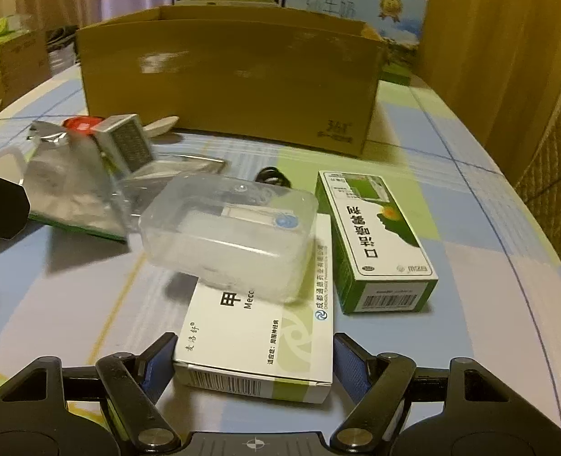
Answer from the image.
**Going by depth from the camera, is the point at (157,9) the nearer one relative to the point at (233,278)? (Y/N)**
N

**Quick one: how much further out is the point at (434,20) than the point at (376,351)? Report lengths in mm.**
The point at (434,20) is 465 mm farther back.

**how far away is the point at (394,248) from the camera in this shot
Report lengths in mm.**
It's roughly 199 mm from the lens.

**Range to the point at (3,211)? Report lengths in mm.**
Roughly 85 mm.

